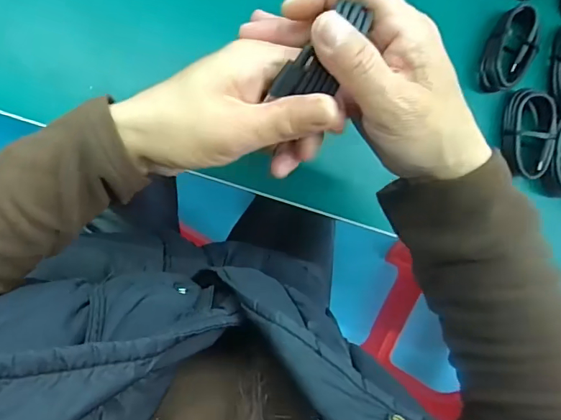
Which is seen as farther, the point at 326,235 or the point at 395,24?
the point at 326,235

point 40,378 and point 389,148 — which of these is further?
point 389,148

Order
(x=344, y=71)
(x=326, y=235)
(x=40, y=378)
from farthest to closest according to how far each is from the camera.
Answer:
(x=326, y=235) → (x=344, y=71) → (x=40, y=378)

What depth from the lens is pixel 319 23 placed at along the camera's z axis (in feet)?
0.705

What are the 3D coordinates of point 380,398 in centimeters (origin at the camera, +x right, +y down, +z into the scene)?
(4.3, 8.2, 20.3)

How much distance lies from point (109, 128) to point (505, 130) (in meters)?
0.344

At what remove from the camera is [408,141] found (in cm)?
23.5

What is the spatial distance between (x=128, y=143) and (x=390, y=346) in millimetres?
925

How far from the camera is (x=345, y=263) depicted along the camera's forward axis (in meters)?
1.122

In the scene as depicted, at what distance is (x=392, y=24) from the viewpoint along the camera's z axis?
0.772ft

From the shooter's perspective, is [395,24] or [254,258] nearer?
[395,24]

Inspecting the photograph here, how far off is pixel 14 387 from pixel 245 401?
0.114 m

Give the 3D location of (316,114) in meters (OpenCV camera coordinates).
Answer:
(0.017, -0.047, 0.222)

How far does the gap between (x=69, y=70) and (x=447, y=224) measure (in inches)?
16.74

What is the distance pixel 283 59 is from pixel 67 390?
185mm

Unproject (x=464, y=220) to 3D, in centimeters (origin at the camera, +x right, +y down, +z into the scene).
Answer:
(10.2, 0.6, 27.0)

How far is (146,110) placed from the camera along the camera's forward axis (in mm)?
229

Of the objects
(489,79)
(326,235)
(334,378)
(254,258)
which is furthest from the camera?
(326,235)

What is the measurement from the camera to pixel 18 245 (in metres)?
0.243

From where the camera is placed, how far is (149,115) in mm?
228

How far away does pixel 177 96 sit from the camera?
22.3 centimetres

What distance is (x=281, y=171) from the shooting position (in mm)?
268

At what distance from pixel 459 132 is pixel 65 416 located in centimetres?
21.8
